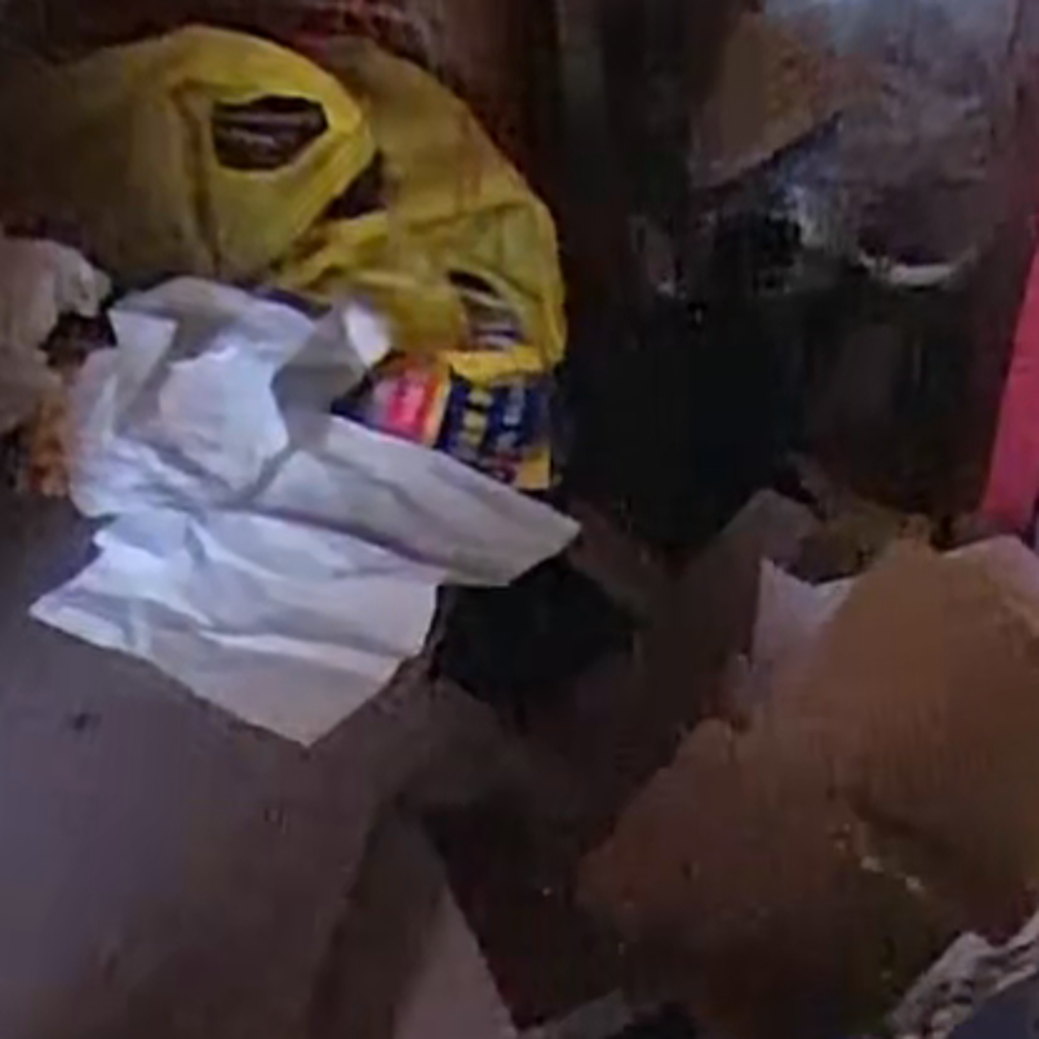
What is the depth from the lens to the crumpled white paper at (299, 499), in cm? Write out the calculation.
Edges: (108, 312), (573, 537)
Real size parallel to the image plane ≈ 19.9 cm
Size in the image = √((573 − 108)² + (537 − 312)²) = 517 px
Focal length ≈ 1710 px
Distance = focal length × real size ÷ size in the image = 1710 × 19.9 ÷ 517 = 65.8 cm
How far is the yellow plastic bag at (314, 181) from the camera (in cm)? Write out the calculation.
Edges: (3, 97), (558, 246)
Real size parallel to the image plane ≈ 26.0 cm
Size in the image = √((558 − 3)² + (246 − 97)²) = 575 px
Distance = focal length × real size ÷ size in the image = 1710 × 26.0 ÷ 575 = 77.3 cm
